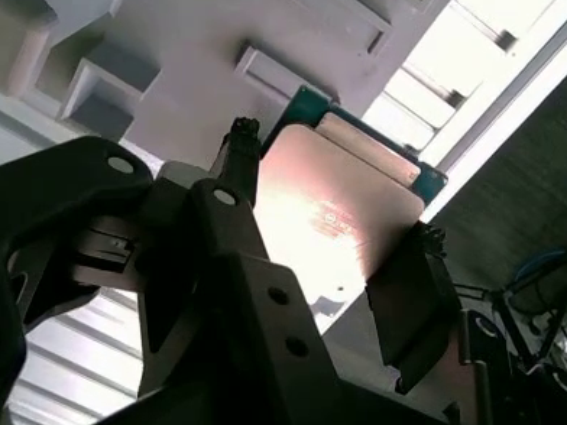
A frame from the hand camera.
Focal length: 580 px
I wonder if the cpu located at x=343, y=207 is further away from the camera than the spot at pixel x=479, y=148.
No
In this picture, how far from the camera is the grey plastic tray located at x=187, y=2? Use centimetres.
30.1 centimetres
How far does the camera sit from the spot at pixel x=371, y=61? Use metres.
0.311 metres
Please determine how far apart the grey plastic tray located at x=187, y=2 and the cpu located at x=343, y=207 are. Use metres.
0.201 metres
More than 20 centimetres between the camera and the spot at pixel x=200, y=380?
No
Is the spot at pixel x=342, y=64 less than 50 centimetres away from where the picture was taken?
Yes
